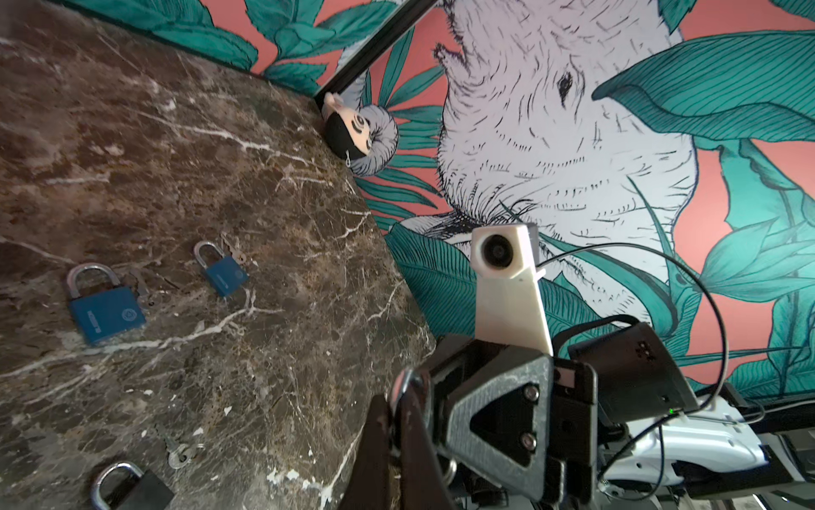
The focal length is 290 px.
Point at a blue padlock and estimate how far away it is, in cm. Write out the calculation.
Pixel: (225, 273)
Opposite edges: (198, 243), (237, 289)
Size in pixels = sqrt((237 - 198)^2 + (289 - 243)^2) = 60 px
Actual size: about 6.7 cm
Depth = focal length * actual size / size in pixels = 290 * 6.7 / 60 = 32.4 cm
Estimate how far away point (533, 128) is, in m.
0.606
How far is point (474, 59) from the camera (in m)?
0.626
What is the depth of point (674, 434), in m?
0.281
